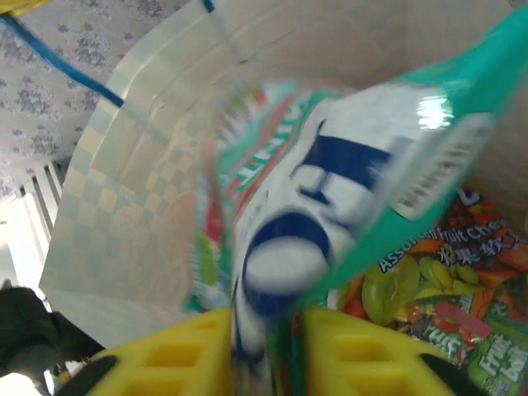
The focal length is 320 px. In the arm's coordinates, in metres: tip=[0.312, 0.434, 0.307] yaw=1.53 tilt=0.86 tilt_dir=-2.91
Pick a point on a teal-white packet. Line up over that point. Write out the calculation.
Teal-white packet: pixel (330, 190)
Going straight down, the gripper lands at: (268, 320)
Offset right in the picture ≈ 0.023 m
Offset up in the picture ≈ 0.026 m
Picture right, in the arm's axes = (cos(yaw), sin(yaw)) = (cos(1.53), sin(1.53)) = (0.041, 0.999)
Picture up, in the arm's axes = (-sin(yaw), cos(yaw)) = (-0.999, 0.041)
Move = offset right · picture right + offset up · picture up = 0.023 · (0.041, 0.999) + 0.026 · (-0.999, 0.041) = (-0.025, 0.024) m
New position = tip + move = (0.312, 0.434) + (-0.025, 0.024) = (0.287, 0.458) m
Length of the move = √((-0.025)² + 0.024²) = 0.035 m
Already lined up (within 0.02 m)? 0.035 ≥ 0.02, so no
